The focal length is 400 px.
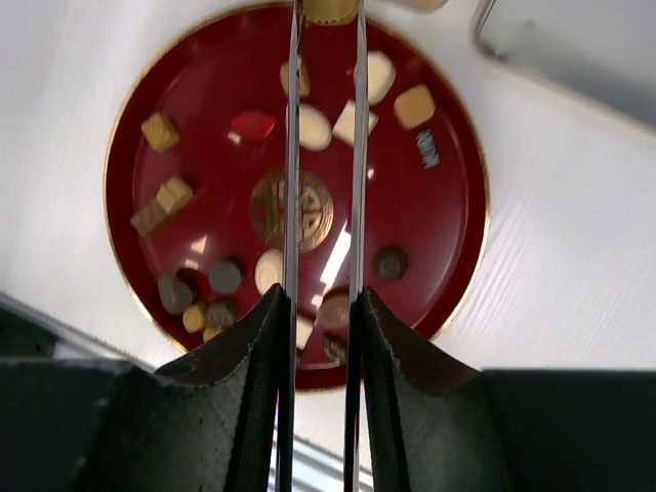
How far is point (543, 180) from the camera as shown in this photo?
300 mm

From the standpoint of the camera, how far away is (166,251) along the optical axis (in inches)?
13.74

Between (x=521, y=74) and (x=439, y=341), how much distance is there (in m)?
0.215

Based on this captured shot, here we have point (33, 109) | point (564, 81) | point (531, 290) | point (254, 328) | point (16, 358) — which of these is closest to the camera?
point (254, 328)

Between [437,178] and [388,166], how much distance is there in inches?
1.49

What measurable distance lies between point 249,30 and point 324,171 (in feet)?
0.388

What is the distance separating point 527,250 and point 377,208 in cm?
12.1

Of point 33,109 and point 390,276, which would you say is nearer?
point 390,276

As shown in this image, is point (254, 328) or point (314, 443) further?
point (314, 443)

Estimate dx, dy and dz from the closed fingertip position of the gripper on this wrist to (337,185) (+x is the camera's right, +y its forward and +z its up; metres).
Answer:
(0.009, 0.168, 0.066)

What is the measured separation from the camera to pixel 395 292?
1.082 ft

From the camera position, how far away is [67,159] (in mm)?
348

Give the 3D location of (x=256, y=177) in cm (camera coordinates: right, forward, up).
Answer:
(-5.9, 32.5, 5.5)

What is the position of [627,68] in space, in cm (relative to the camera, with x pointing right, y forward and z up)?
(20.8, 27.7, 12.4)

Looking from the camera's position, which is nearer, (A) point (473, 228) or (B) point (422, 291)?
(A) point (473, 228)

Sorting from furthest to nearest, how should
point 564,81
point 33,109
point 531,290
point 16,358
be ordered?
point 16,358 → point 33,109 → point 531,290 → point 564,81

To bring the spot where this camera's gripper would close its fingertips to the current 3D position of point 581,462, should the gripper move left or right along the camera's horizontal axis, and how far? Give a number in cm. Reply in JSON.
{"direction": "right", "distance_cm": 2.2}

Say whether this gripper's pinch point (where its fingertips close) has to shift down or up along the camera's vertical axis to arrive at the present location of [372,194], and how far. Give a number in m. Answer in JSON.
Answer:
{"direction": "up", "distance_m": 0.058}

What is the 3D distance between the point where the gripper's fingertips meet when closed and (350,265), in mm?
179

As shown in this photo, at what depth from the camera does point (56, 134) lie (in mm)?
345

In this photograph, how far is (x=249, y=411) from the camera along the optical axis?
0.229 feet

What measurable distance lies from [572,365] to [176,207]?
348 millimetres

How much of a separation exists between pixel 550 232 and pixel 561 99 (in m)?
0.097

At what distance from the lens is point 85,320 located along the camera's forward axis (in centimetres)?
38.0

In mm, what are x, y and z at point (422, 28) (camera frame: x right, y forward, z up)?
(68, 289, 158)

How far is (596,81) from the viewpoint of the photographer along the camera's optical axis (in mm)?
281

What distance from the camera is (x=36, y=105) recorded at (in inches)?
13.46
